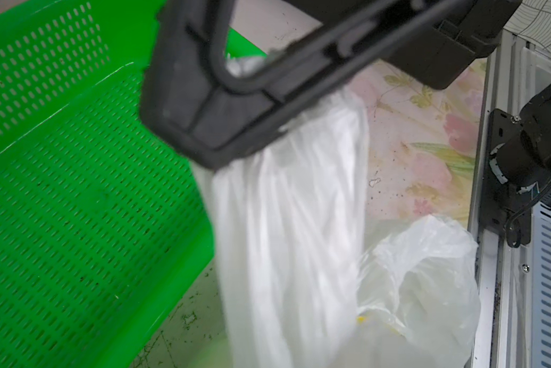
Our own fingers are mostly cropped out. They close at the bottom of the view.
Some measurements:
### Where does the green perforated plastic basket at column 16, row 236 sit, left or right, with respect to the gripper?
Horizontally, the green perforated plastic basket at column 16, row 236 is offset from the gripper to the left.

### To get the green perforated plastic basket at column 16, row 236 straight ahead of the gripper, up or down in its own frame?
In the tool frame, the vertical direction toward the green perforated plastic basket at column 16, row 236 is down.

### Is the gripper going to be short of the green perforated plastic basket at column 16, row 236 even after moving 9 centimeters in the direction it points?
Yep.

